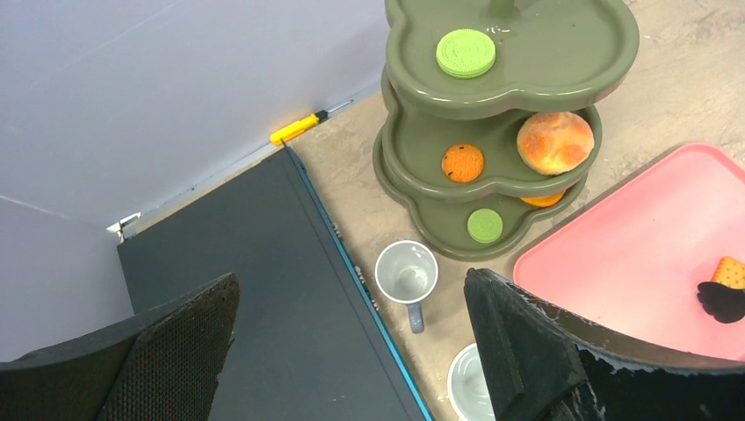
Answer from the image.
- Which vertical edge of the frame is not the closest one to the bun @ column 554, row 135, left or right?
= left
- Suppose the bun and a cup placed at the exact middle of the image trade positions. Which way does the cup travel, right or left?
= right
